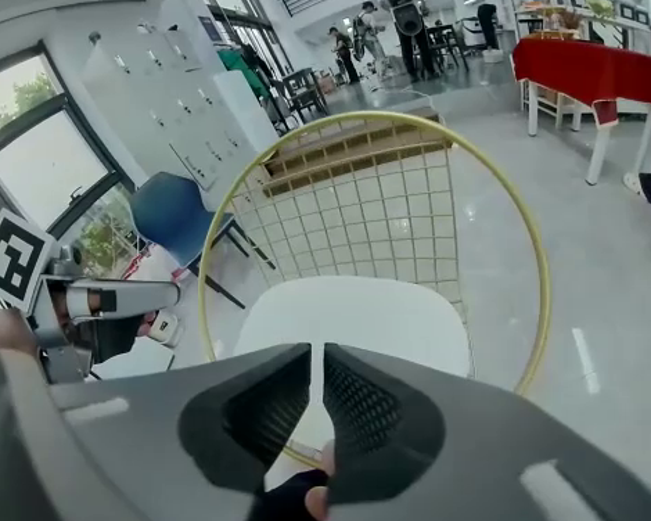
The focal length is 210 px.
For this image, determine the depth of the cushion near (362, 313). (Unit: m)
The camera is 0.353 meters from the cushion near (362, 313).
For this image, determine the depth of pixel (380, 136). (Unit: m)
The camera is 1.662 meters from pixel (380, 136).
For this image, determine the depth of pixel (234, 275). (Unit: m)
The camera is 1.376 meters from pixel (234, 275).
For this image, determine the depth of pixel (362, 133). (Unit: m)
The camera is 1.681 meters from pixel (362, 133).
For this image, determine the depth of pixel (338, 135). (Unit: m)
The camera is 1.877 meters from pixel (338, 135).
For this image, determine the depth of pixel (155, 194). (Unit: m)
The camera is 0.946 meters from pixel (155, 194).
